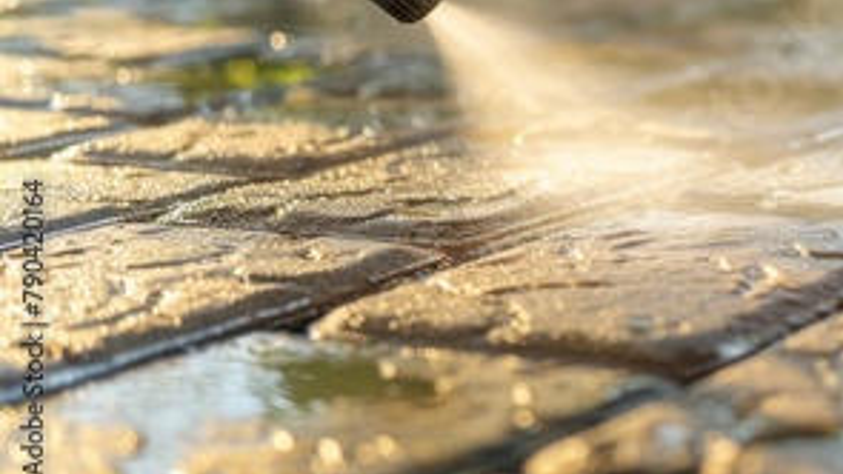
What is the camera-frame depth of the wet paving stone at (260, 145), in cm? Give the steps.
Edge pixels: (58, 156), (420, 134)
Actual span parallel to the image plane ≈ 40.3 cm
Span in pixels = √((420 − 58)² + (156 − 134)²) = 363 px
Focal length ≈ 2380 px
Depth = focal length × actual span ÷ span in pixels = 2380 × 40.3 ÷ 363 = 264.2 cm
